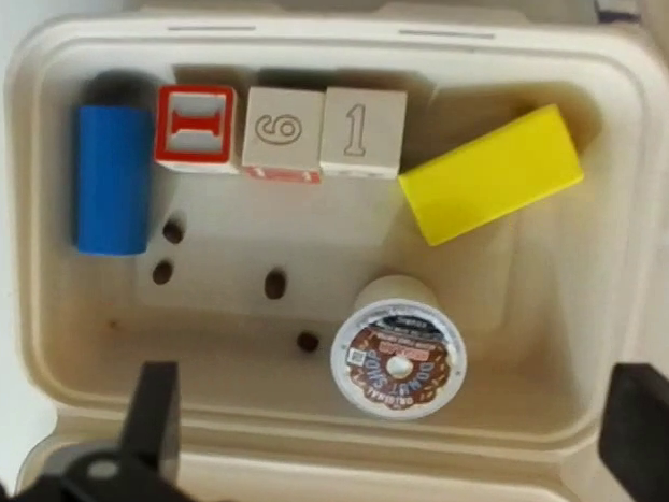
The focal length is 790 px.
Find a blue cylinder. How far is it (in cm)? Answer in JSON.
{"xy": [111, 127], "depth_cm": 31.8}
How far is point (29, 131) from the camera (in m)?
0.312
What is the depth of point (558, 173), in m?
0.290
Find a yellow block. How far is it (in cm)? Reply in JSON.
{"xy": [513, 167], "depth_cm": 29.2}
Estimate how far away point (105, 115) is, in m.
0.317
